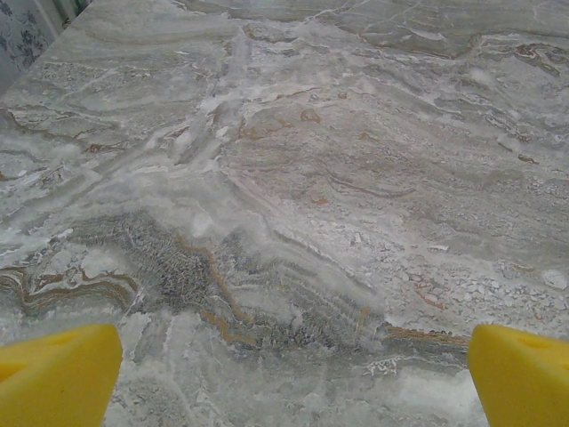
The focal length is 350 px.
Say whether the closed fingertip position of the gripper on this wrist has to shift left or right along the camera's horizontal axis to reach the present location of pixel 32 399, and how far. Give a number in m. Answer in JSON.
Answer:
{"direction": "left", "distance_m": 0.049}

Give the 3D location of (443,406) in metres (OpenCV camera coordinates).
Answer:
(0.060, 0.075, 0.135)

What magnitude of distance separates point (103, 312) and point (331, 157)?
15.0 cm

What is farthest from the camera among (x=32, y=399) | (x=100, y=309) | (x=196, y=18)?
(x=196, y=18)

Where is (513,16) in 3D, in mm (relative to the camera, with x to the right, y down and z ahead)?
(210, -185, 323)

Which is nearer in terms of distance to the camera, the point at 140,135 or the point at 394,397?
the point at 394,397

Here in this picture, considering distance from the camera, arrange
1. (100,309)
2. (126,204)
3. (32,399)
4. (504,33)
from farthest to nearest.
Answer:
(504,33)
(126,204)
(100,309)
(32,399)

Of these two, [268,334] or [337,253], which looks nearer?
[268,334]

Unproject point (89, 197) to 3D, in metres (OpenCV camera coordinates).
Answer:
(-0.117, -0.009, 0.203)

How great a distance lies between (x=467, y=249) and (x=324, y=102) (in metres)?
0.139

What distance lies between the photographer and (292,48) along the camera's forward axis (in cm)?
29.6

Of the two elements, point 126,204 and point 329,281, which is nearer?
point 329,281

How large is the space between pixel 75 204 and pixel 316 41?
231mm

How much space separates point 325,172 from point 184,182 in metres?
0.085

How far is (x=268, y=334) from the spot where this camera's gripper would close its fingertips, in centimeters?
6.4

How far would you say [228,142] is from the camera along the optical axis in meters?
0.228

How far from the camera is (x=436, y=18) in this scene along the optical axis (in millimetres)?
324

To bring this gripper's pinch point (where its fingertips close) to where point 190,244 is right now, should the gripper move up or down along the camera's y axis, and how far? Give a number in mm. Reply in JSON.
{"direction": "up", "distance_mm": 19}

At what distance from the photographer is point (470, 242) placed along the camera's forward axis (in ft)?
0.586

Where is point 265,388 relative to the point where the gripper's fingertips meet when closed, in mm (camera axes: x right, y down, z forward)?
(-11, 35, 48)

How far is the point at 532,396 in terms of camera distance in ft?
0.229

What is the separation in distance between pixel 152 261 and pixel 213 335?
0.170 feet

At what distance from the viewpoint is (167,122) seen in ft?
0.795

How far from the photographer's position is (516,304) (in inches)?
6.23

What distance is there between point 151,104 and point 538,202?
259 mm

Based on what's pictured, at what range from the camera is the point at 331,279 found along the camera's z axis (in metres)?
0.168

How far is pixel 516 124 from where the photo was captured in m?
0.232
